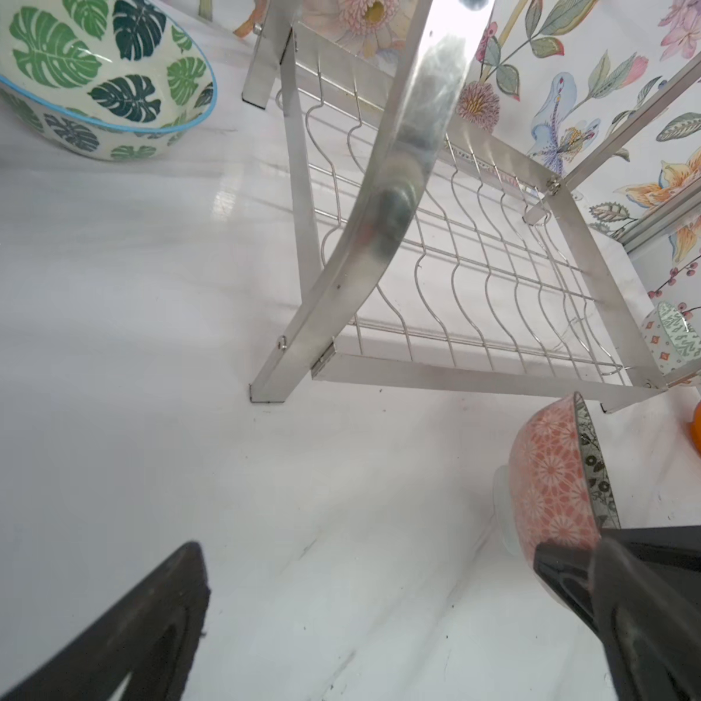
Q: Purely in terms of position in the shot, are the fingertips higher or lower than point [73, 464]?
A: Lower
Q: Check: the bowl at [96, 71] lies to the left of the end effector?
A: Yes
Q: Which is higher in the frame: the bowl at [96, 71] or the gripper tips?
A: The bowl at [96, 71]
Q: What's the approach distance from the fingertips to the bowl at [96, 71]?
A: About 9.4 inches
